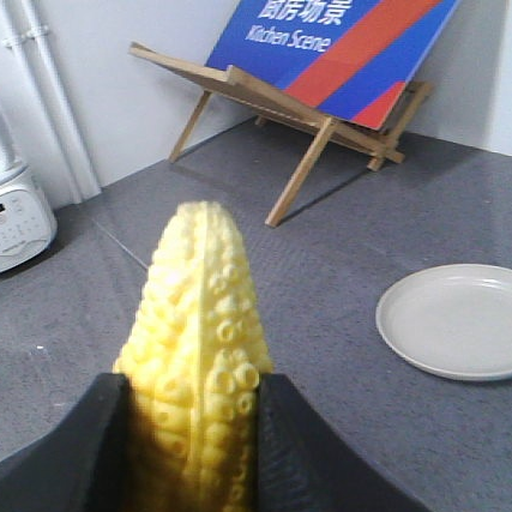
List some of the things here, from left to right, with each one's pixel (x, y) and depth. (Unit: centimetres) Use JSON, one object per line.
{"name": "wooden stand", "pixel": [267, 101], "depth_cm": 93.9}
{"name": "blue and red sign", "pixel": [350, 60], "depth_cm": 94.2}

